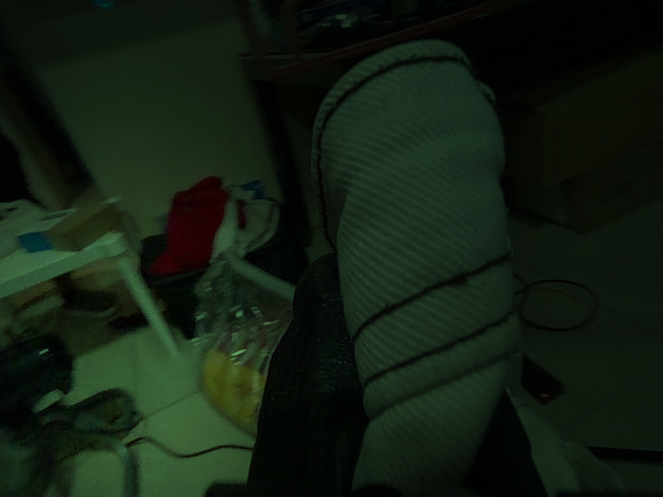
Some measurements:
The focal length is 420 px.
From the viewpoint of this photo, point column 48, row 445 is 36.1 inches away.
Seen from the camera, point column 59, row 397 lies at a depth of 34.9 inches.
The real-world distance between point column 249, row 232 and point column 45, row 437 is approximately 27.1 inches.
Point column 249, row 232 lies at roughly 50.1 inches from the camera.
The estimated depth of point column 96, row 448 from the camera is 40.0 inches.
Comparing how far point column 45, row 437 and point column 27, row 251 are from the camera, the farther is point column 27, row 251.
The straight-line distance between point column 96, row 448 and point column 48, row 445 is 4.9 inches.
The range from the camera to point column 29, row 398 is 33.7 inches.
